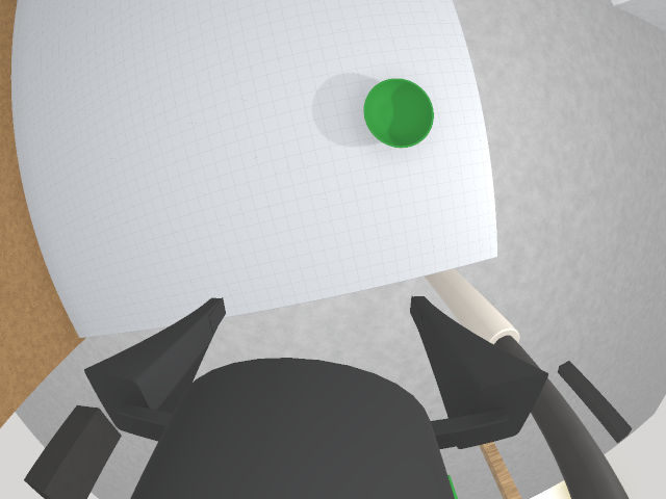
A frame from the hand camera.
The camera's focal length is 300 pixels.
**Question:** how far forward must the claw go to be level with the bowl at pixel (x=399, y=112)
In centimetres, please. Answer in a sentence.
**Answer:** Along the gripper's pointing direction, the bowl at pixel (x=399, y=112) lies ahead of the fingertips by 30.5 centimetres.

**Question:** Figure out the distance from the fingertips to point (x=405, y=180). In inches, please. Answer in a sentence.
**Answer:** Point (x=405, y=180) lies roughly 13.2 inches from the fingertips.

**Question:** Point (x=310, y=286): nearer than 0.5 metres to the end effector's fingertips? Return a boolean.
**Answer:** true

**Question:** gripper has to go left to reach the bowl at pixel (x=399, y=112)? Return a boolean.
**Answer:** false

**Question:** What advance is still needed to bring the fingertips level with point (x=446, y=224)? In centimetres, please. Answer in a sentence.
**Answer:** The gripper's remaining advance to be level with point (x=446, y=224) is 31.2 centimetres.

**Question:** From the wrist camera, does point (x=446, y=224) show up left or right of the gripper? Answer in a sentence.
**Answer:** Measured against the claw, point (x=446, y=224) lies right.

